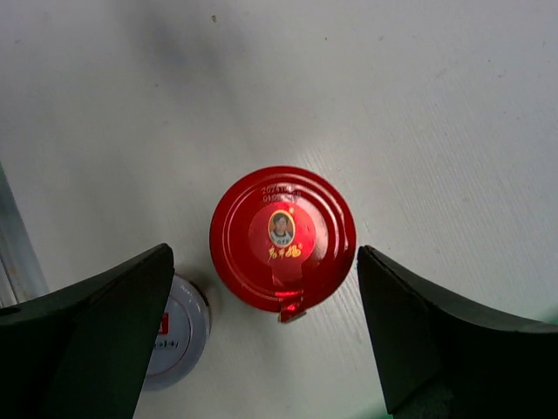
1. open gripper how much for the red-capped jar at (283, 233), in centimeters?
6.3 centimeters
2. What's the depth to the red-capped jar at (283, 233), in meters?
0.148 meters
